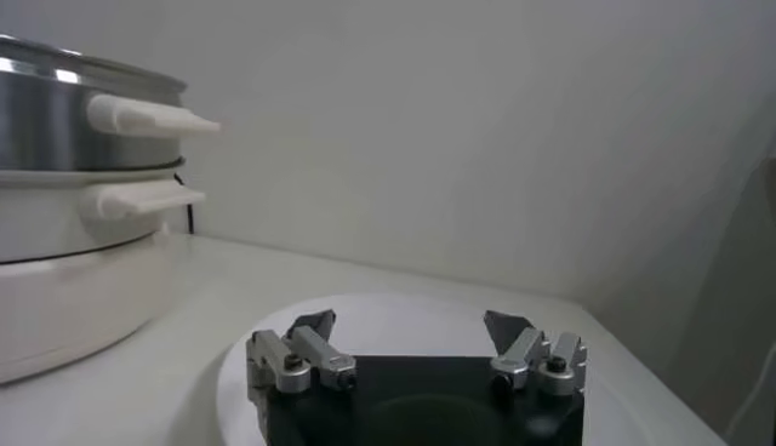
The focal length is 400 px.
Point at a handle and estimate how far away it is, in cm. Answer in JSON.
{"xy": [125, 116], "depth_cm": 26.3}
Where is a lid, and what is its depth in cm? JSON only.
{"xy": [28, 57], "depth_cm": 22.9}
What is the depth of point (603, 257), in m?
0.610
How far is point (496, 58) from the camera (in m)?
0.551
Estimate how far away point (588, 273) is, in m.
0.617
